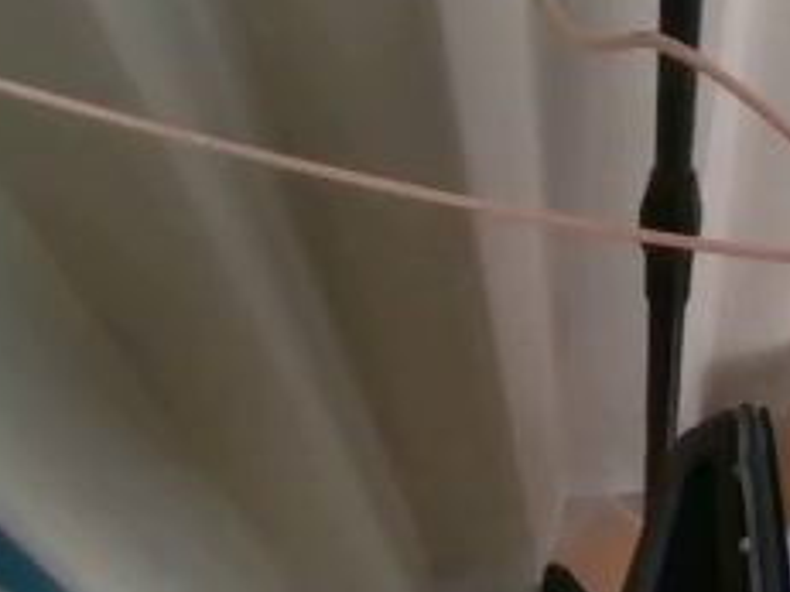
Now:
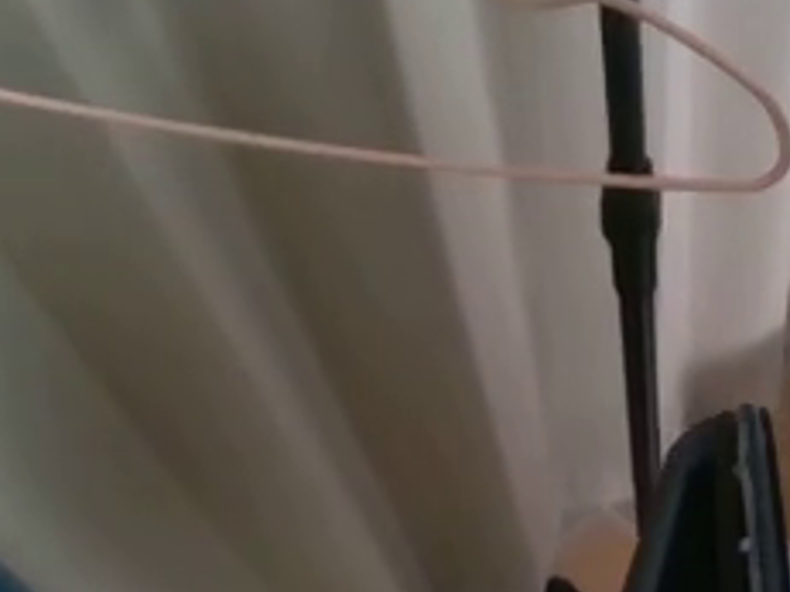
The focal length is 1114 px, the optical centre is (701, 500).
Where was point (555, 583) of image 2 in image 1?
[553, 569]
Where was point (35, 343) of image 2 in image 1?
[52, 303]
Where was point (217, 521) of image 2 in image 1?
[221, 488]
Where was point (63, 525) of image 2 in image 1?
[65, 485]
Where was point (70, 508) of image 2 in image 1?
[73, 468]
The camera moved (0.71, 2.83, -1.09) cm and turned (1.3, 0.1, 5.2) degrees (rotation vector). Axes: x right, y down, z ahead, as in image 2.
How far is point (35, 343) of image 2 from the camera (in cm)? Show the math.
Same point in image 1: (52, 303)
Lens distortion: small
Corrected for the turn = (52, 303) rotated by (-1.3, -0.1, -5.2) degrees = (37, 388)
Shift in y = 388 - 343 = 45 px
Pixels from centre = 388 - 500 = -112 px
Depth = (focal length * move down - pixels from centre * move ahead) / shift = (1114 * 2.83 - (-112) * (-1.09)) / 45 = (3152.62 - 122.08) / 45 = 3030.54 / 45 = 67.3 cm
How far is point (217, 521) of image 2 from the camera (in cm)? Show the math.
Same point in image 1: (221, 488)
Lens distortion: small
Corrected for the turn = (221, 488) rotated by (-1.3, -0.1, -5.2) degrees = (221, 557)
Shift in y = 557 - 521 = 36 px
Pixels from centre = 557 - 500 = 57 px
Depth = (focal length * move down - pixels from centre * move ahead) / shift = (1114 * 2.83 - 57 * (-1.09)) / 36 = (3152.62 - (-62.13)) / 36 = 3214.75 / 36 = 89.3 cm
